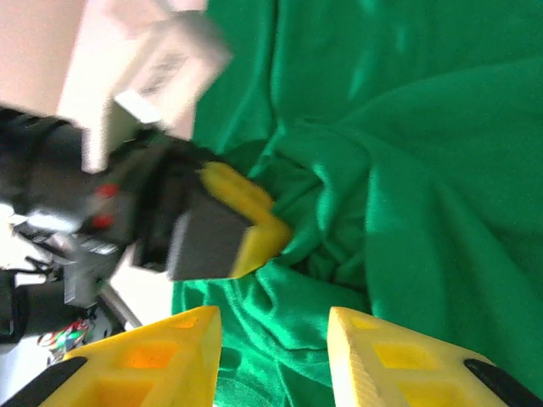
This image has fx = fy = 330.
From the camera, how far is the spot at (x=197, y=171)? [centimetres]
The distance from the camera to the spot at (x=197, y=171) is 17.0cm.
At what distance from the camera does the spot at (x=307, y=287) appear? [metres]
From where the picture was taken, the spot at (x=307, y=287) is about 0.178m away.
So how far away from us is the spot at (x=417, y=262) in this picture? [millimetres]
Seen from the camera, the spot at (x=417, y=262) lies at a depth of 159mm.
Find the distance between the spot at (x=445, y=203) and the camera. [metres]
Seen from the camera, the spot at (x=445, y=203) lies at a depth of 0.163m.
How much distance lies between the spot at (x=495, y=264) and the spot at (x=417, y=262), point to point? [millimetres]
The straight-line distance between the spot at (x=495, y=264) and the spot at (x=417, y=262) is 33mm.
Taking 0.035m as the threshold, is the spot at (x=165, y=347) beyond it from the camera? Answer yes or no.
yes
